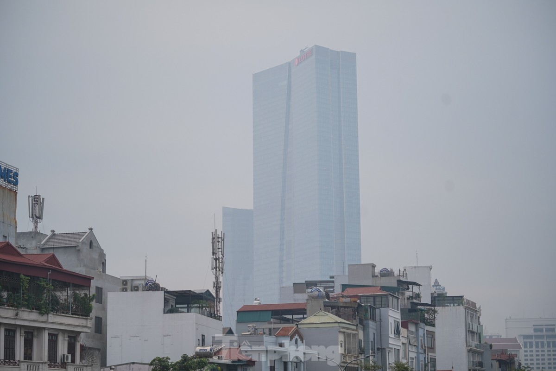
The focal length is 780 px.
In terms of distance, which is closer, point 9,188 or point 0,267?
point 0,267

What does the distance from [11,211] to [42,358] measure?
52.5 ft

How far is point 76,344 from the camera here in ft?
230

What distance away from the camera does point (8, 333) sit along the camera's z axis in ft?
202

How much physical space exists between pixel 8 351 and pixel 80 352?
11520mm

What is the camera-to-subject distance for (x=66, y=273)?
69188 mm

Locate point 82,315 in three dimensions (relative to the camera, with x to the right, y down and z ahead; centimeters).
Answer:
(-1771, 1176, 7100)

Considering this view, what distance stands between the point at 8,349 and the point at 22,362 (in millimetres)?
1534

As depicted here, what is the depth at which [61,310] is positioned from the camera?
68.1 m

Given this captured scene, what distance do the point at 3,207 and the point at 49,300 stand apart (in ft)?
37.3

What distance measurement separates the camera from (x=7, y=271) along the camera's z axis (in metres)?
62.1

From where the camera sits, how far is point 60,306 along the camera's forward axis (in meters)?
68.1

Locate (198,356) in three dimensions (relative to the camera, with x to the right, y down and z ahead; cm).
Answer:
(-809, 1739, 7994)

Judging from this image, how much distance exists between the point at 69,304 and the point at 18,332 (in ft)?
24.1

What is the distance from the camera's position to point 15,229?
75.1 meters

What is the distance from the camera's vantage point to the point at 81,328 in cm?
7056

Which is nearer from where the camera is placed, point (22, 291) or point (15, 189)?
point (22, 291)

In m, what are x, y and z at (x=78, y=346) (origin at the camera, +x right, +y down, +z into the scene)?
(-17.90, 14.41, 70.25)

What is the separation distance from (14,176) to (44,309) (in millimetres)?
15564

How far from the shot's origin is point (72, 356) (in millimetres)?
69438
